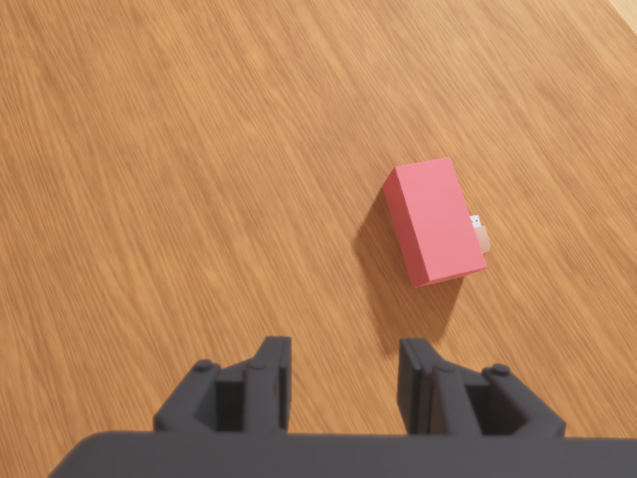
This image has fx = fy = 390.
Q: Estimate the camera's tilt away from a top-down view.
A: 16°
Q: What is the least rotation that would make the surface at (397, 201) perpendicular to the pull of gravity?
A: 90°
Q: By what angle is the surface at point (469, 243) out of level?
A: 0°
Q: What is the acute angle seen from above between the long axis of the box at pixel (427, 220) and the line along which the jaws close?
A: 76°
